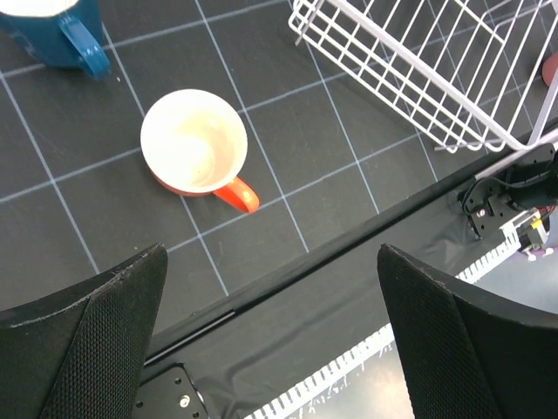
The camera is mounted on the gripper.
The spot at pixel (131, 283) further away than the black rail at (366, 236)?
nope
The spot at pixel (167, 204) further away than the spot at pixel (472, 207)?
nope
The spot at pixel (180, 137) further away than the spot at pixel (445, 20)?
nope
